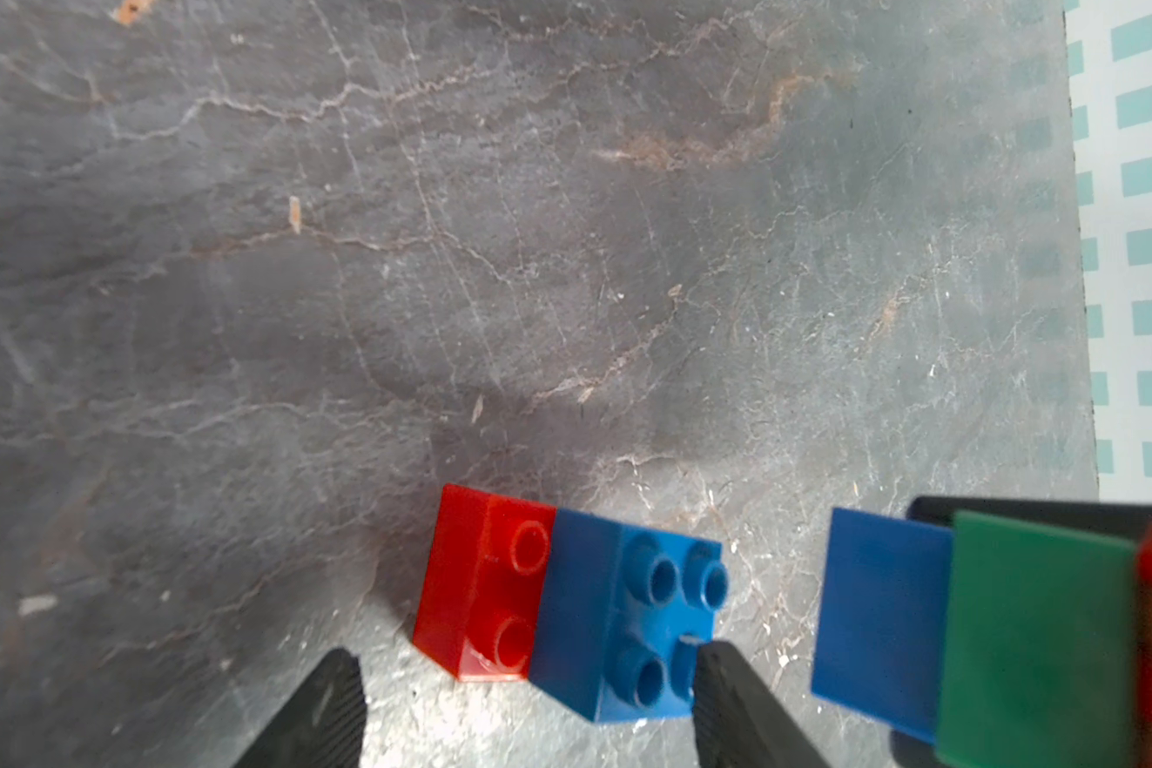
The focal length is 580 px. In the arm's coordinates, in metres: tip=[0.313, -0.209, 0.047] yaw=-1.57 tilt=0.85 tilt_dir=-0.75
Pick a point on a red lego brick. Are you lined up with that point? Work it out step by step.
Red lego brick: at (484, 582)
Going straight down, the gripper lands at: (468, 653)
Offset right in the image ~ 0.003 m
Offset up in the image ~ 0.011 m
Image right, in the arm's axes = (cos(yaw), sin(yaw)) = (cos(-1.57), sin(-1.57)) = (0.001, -1.000)
Image up, in the arm's axes = (-sin(yaw), cos(yaw)) = (1.000, 0.001)
Move = offset right * image right + offset up * image up = 0.003 * (0.001, -1.000) + 0.011 * (1.000, 0.001) = (0.011, -0.003) m
Goal = tip + move = (0.313, -0.209) + (0.011, -0.003) = (0.324, -0.212) m
Distance to move = sqrt(0.011**2 + (-0.003)**2) = 0.011 m
Lined up (within 0.02 m)? 0.011 < 0.02, so yes
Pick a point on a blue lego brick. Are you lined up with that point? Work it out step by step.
Blue lego brick: at (627, 628)
Going straight down, the gripper lands at: (468, 653)
Offset right in the image ~ 0.020 m
Offset up in the image ~ 0.005 m
Image right, in the arm's axes = (cos(yaw), sin(yaw)) = (cos(-1.57), sin(-1.57)) = (0.001, -1.000)
Image up, in the arm's axes = (-sin(yaw), cos(yaw)) = (1.000, 0.001)
Move = offset right * image right + offset up * image up = 0.020 * (0.001, -1.000) + 0.005 * (1.000, 0.001) = (0.005, -0.020) m
Goal = tip + move = (0.313, -0.209) + (0.005, -0.020) = (0.318, -0.229) m
Distance to move = sqrt(0.005**2 + (-0.020)**2) = 0.021 m
Lined up (within 0.02 m)? 0.021 >= 0.02, so no
